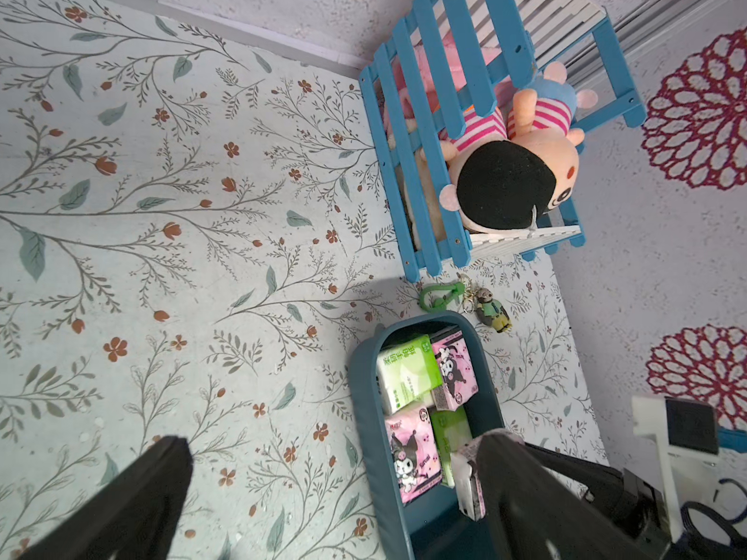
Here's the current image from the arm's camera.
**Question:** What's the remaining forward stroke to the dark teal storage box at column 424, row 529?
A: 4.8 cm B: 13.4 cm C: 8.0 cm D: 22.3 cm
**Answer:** B

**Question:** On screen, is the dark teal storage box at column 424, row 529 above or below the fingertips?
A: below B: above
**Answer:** A

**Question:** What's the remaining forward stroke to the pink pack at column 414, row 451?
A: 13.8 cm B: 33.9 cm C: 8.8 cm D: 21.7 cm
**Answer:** A

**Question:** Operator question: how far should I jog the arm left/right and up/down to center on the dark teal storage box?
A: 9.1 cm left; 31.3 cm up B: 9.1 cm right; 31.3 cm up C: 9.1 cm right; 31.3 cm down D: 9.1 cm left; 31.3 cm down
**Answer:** C

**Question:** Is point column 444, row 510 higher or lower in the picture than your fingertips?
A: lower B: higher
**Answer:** A

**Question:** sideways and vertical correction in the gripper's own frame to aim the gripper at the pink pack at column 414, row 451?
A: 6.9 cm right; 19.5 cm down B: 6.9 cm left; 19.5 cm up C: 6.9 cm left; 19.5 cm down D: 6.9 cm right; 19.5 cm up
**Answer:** A

